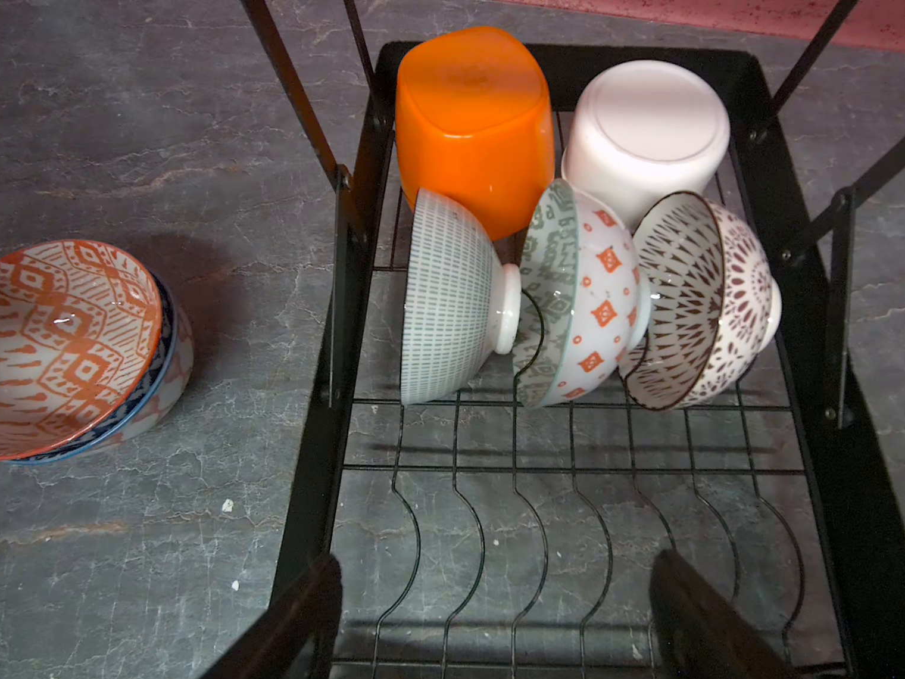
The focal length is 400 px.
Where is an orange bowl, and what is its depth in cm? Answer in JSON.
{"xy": [471, 124], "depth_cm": 22.6}
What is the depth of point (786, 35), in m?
0.42
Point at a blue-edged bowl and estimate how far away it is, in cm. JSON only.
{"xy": [158, 371], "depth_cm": 22.0}
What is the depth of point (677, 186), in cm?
25.3
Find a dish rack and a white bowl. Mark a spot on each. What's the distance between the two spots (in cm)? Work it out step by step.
Dish rack: at (311, 495), depth ≈ 20.0 cm
White bowl: at (645, 124), depth ≈ 25.8 cm
Offset in the image plane ≈ 27.7 cm
Depth offset = 25.8 - 20.0 = 5.8 cm
Straight-line distance = sqrt(offset in the image plane^2 + depth offset^2) = sqrt(27.7^2 + 5.8^2) = 28.3 cm
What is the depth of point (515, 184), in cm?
25.2
